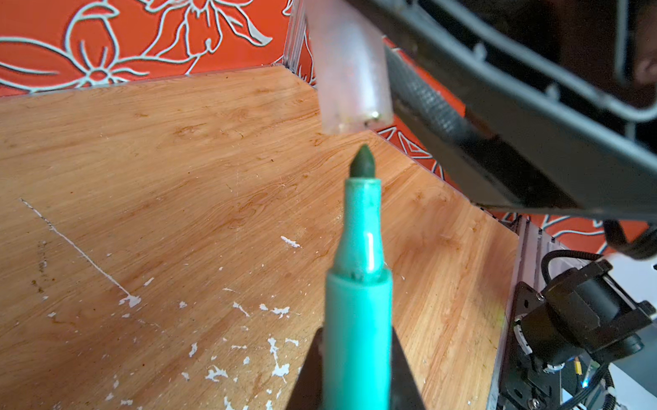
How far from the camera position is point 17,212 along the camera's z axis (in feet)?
1.063

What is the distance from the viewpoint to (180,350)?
0.284 m

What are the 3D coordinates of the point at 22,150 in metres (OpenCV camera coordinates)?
(-0.375, -0.065, 0.374)

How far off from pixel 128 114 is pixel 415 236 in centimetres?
50.1

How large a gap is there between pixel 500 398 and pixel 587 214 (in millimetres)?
370

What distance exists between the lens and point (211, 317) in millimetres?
310

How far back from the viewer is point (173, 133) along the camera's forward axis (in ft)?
1.535

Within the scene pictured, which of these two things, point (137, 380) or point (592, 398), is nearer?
point (137, 380)

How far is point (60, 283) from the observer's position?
0.294 meters

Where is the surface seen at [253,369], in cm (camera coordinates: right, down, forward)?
(-7.0, 14.5, 29.0)

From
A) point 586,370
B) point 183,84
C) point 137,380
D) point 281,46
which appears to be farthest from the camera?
point 281,46

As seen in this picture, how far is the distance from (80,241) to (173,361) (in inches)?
6.34

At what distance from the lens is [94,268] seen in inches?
12.20

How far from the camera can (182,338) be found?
0.291 metres

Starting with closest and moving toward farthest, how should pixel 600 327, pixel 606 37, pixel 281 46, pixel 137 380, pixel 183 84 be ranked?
pixel 606 37, pixel 137 380, pixel 600 327, pixel 183 84, pixel 281 46

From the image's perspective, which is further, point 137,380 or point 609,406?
point 609,406

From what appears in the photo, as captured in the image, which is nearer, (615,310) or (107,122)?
(615,310)

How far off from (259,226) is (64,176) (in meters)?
0.236

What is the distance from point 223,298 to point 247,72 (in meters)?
0.533

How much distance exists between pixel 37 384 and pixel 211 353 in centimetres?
12.0

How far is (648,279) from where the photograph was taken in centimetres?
26.9

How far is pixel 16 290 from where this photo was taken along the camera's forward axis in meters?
0.281

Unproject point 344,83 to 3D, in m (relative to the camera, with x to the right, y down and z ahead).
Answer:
(0.004, -0.024, 0.056)
